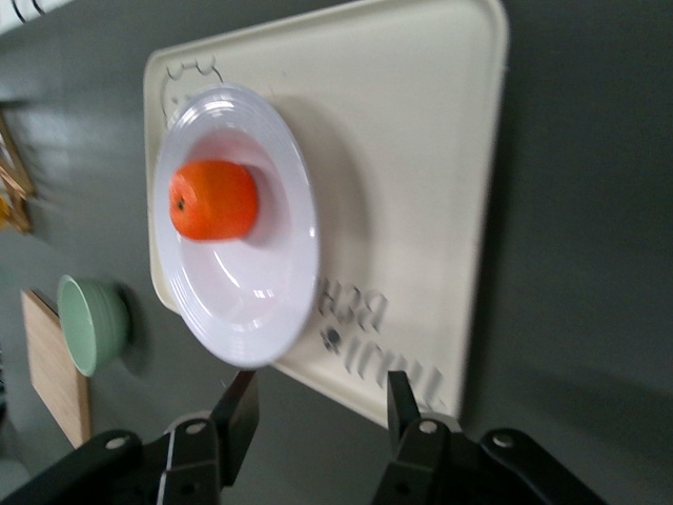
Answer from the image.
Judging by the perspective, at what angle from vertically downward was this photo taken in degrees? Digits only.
41

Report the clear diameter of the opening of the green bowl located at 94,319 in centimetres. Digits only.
13.1

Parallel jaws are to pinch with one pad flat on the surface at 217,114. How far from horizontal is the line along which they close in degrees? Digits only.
73

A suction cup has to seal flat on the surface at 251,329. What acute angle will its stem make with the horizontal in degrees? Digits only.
57

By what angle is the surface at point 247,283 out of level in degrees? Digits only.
11

